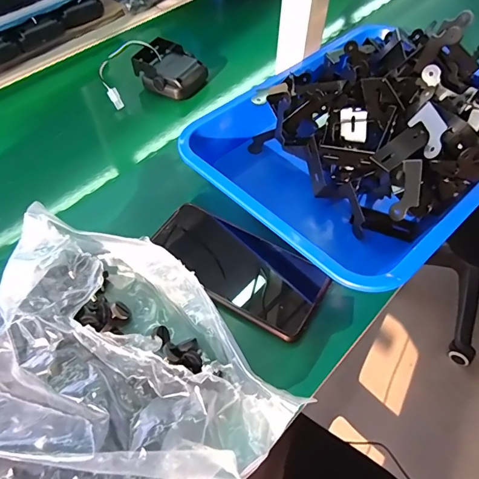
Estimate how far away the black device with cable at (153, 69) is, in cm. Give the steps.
Edge pixels: (101, 82), (204, 64)
True span: about 13.5 cm
Apparent span = sqrt((204 - 101)^2 + (82 - 64)^2) = 105 px
Focal length: about 400 px
Distance from the camera = focal length * true span / apparent span = 400 * 13.5 / 105 = 51.4 cm
